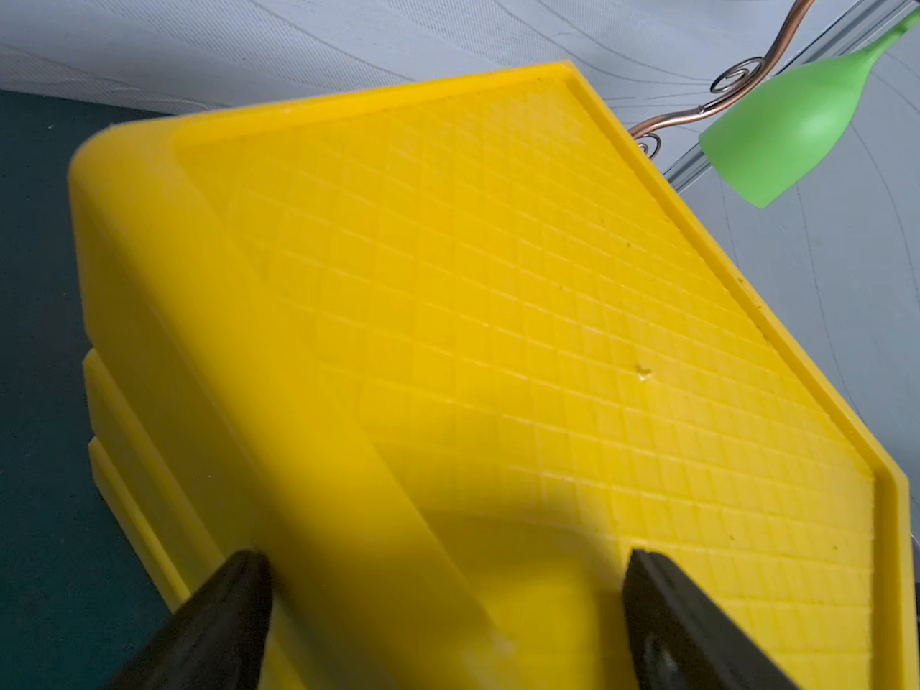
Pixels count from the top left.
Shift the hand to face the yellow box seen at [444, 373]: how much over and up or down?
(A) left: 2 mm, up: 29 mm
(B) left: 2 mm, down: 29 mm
(A)
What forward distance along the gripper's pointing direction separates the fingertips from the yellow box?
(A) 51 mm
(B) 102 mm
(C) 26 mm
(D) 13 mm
(C)
